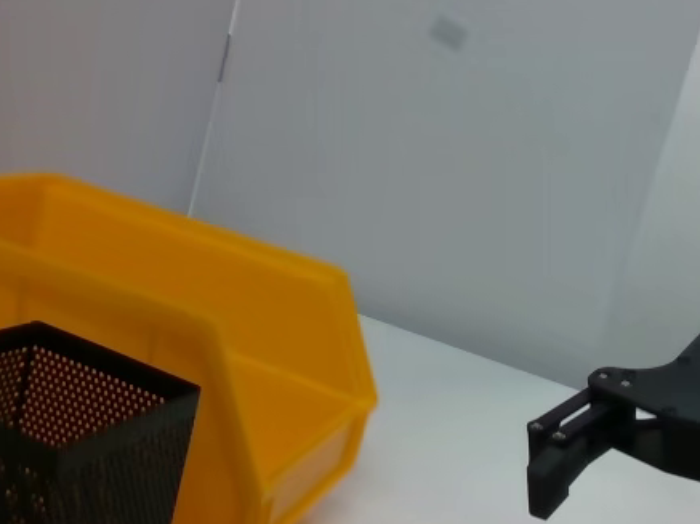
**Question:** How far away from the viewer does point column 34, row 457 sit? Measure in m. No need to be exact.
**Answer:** Its depth is about 0.26 metres.

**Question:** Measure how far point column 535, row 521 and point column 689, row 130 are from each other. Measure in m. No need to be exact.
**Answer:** ~1.73 metres

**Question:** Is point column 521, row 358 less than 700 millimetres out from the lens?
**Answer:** no

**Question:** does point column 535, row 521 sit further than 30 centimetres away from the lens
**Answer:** yes

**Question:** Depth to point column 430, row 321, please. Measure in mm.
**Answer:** Its depth is about 874 millimetres.

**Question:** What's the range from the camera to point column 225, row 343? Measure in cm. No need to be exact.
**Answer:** Close to 37 centimetres.

